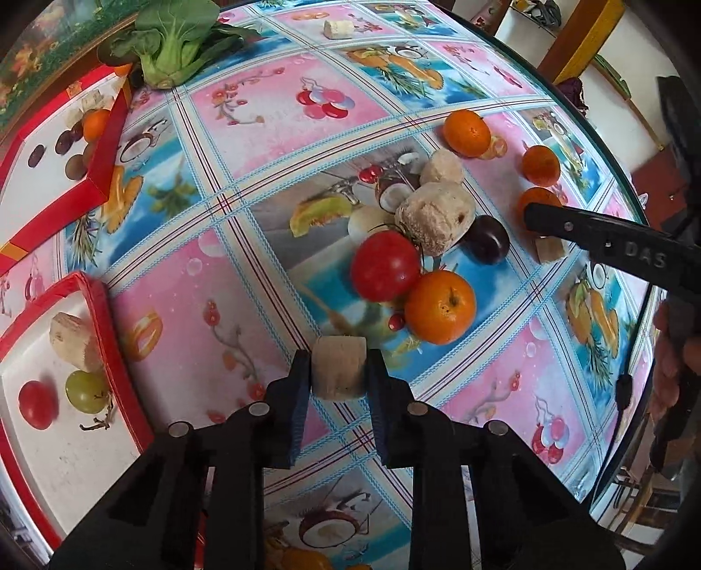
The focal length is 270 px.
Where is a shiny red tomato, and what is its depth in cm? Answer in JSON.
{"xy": [385, 266], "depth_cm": 11.6}
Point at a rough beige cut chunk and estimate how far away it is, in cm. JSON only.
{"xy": [437, 214], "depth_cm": 11.6}
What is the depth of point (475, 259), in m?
0.149
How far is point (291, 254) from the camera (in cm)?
13.9
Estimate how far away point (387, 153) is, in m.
0.160
